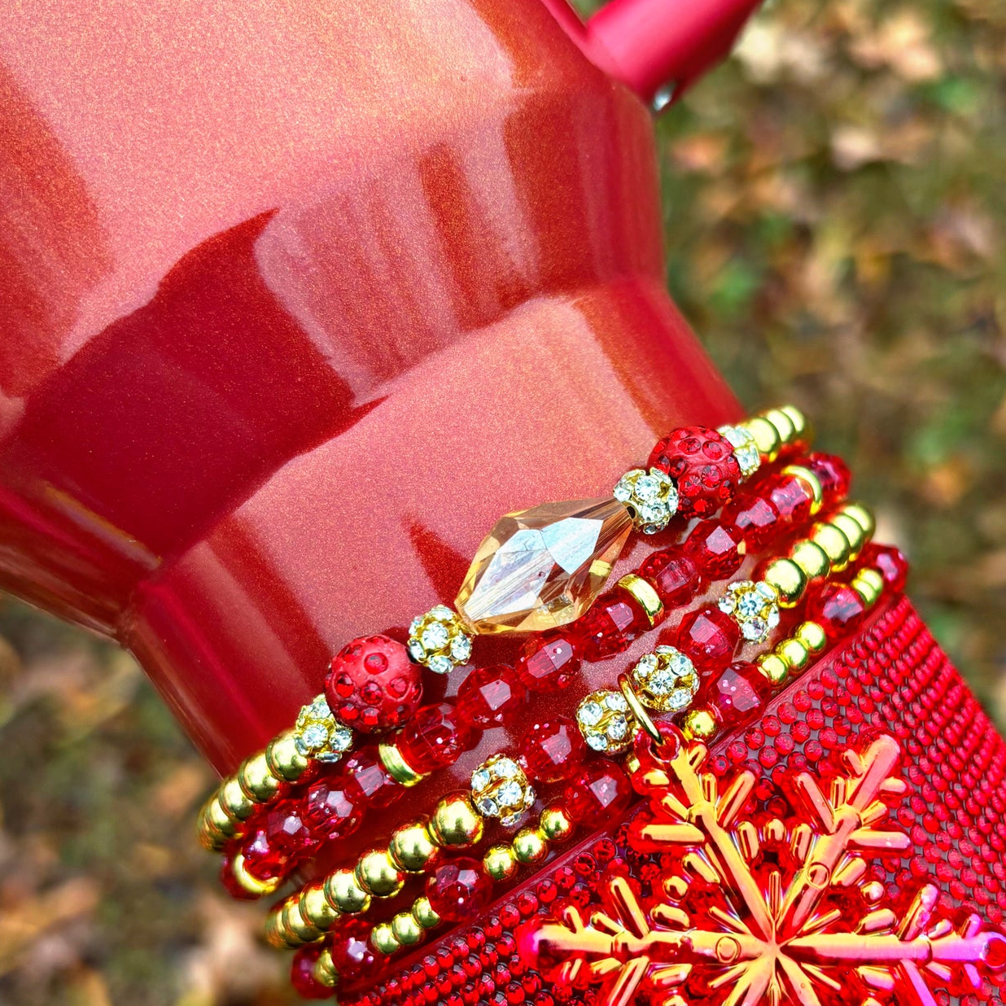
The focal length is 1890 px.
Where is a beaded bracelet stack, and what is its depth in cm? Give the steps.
Pixel: (552, 750)
Edges: (246, 896), (848, 475)
Apparent span = √((848 − 246)² + (896 − 475)²) = 735 px
Actual span ≈ 8.4 cm
Distance = focal length × actual span ÷ apparent span = 1890 × 8.4 ÷ 735 = 21.6 cm
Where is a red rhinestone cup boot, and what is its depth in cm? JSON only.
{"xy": [748, 979], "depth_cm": 21.3}
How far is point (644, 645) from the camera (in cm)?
21.9
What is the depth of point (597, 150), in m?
0.228
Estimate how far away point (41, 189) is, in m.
0.197
